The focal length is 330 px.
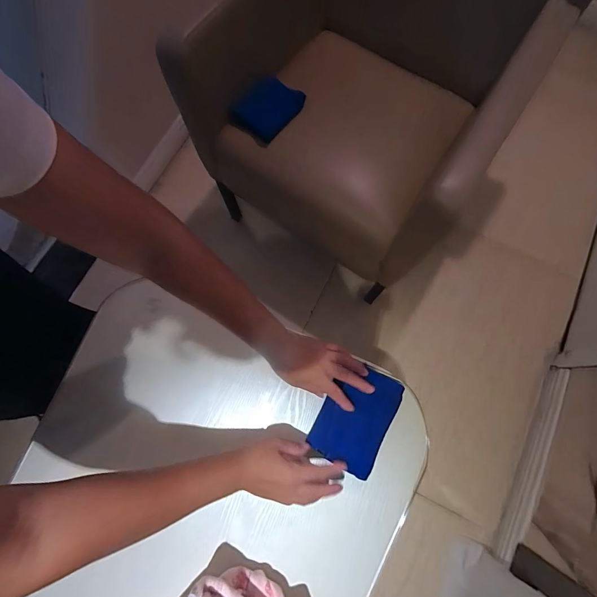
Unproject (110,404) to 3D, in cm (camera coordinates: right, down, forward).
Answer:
(-30.8, 17.4, 53.4)

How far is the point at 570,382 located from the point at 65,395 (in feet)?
4.18

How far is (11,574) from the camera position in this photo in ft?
0.77

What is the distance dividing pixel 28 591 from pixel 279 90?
881mm

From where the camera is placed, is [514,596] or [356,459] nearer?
[356,459]

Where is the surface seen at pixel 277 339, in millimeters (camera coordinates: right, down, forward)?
(-26, 52, 418)

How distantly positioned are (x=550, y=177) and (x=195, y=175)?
1.40 meters

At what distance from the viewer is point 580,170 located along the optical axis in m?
1.24

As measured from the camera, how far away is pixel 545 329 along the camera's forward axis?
1.17 meters

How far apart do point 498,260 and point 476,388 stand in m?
0.48

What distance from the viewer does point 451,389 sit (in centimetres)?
117.2

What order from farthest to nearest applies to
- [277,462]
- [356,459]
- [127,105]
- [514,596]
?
1. [127,105]
2. [514,596]
3. [356,459]
4. [277,462]

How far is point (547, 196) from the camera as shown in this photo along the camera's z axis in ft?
4.19

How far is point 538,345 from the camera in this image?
1163 millimetres

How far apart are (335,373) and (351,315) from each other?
0.68 meters

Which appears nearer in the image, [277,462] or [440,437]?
[277,462]

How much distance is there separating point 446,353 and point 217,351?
901mm

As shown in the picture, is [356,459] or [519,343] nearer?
[356,459]

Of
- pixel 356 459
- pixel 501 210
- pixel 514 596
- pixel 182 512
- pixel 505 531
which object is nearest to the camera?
pixel 182 512

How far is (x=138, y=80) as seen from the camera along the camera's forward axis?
3.431 ft

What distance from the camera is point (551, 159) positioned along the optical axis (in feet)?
4.18

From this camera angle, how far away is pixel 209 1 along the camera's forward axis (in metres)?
1.02

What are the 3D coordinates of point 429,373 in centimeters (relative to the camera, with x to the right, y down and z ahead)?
(44.2, 25.2, 109.7)
